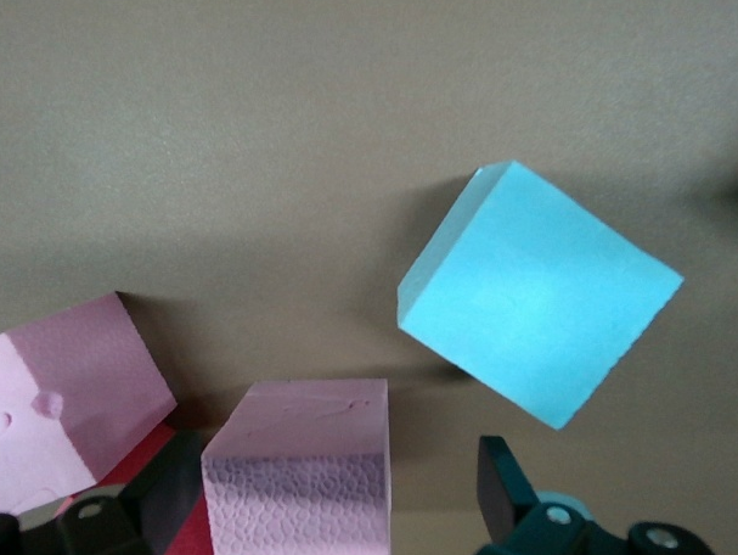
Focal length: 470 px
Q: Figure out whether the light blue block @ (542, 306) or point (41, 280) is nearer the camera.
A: The light blue block @ (542, 306), I think.
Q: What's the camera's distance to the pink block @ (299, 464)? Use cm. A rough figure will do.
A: The camera is 15 cm from the pink block @ (299, 464).
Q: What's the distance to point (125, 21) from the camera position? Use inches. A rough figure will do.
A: It's roughly 7 in from the lens.
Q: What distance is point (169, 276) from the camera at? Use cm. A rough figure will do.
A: I'd estimate 21 cm.
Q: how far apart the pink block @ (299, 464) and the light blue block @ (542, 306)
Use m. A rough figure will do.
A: They're about 0.09 m apart.
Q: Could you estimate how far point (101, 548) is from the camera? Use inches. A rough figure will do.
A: Looks like 3 in.
